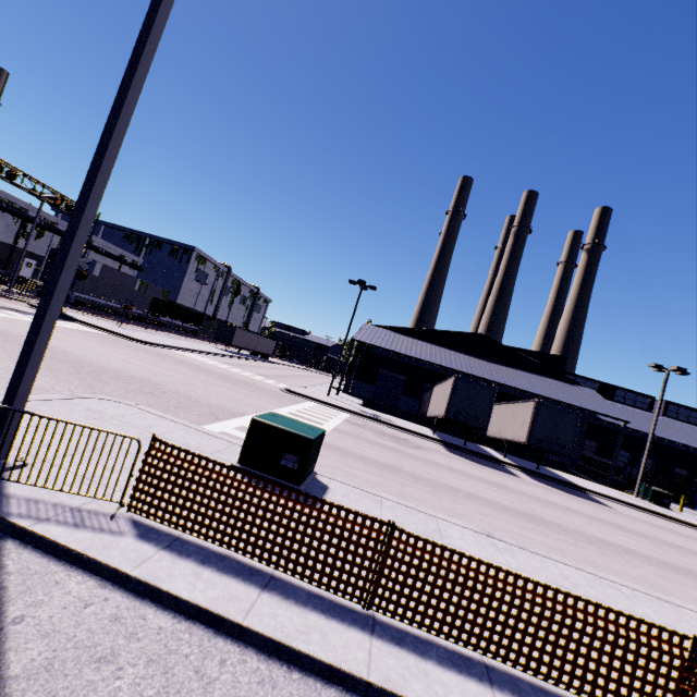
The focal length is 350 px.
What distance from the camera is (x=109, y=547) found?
3.74 m

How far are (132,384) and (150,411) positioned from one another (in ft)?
14.4

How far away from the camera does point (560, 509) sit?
47.1 ft

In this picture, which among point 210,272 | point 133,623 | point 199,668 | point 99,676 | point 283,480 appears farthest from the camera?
point 210,272

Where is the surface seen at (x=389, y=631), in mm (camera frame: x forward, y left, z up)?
(3809, -446, -3089)

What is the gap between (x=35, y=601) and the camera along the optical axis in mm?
3025

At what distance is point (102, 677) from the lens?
259 centimetres

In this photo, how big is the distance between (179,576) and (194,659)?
0.86 metres

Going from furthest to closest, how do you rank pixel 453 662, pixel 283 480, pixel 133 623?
1. pixel 283 480
2. pixel 453 662
3. pixel 133 623

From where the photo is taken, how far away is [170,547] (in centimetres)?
405

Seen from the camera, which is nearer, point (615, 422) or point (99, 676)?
point (99, 676)

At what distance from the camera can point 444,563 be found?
5.79 metres

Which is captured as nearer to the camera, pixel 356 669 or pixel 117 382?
pixel 356 669

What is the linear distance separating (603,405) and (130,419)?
36.3 meters

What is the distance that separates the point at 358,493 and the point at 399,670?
4.51 metres

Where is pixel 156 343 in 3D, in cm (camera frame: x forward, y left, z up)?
(2778, 1532, 39)

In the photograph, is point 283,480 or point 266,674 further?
point 283,480

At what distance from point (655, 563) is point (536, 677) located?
10577 millimetres

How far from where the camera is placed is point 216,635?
325 cm

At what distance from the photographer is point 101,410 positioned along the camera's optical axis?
26.3 feet

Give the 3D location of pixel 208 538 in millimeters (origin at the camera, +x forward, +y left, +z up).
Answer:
(4332, 1740, -2362)

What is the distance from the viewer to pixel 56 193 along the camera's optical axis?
87.9ft

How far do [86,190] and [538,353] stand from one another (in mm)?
39415
